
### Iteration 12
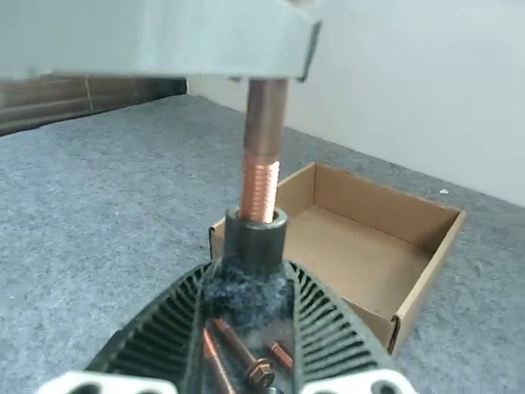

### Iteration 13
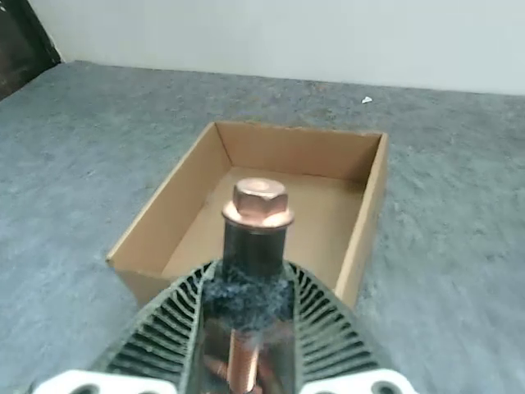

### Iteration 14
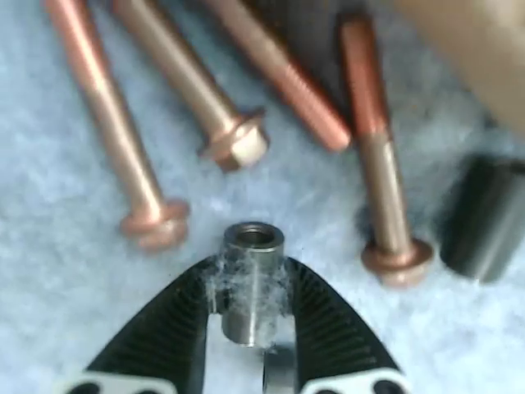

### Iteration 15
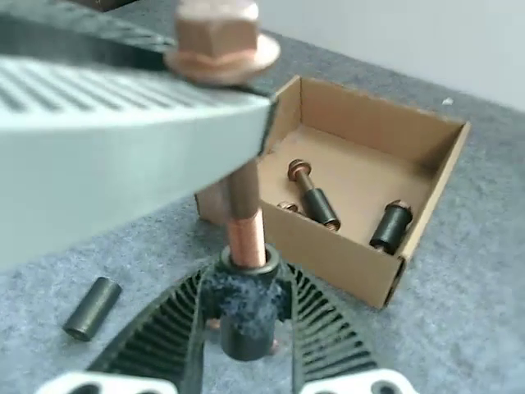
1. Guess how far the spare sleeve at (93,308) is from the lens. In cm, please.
22.4
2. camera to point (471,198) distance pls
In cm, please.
30.4
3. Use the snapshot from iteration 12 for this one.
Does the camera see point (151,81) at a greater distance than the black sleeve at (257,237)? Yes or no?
yes
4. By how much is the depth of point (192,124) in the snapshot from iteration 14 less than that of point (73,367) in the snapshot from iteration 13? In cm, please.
14.8
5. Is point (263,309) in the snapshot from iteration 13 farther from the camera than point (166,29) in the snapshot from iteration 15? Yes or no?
no
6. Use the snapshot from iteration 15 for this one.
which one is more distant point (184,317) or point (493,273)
point (493,273)
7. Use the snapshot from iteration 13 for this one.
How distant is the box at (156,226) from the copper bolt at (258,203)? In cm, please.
19.2
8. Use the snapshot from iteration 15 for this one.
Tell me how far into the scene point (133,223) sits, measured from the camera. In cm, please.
29.6
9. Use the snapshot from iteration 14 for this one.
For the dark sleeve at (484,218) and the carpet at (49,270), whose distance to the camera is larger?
carpet
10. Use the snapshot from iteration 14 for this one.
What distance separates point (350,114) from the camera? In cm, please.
9.4
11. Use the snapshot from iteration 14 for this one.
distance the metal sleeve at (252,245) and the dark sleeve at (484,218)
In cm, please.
6.3
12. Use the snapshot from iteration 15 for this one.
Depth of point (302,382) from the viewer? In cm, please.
7.7
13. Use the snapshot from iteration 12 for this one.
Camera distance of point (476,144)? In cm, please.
43.2
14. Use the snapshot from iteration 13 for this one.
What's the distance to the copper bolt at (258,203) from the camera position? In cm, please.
10.0
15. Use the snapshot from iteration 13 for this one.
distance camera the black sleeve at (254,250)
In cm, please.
10.2
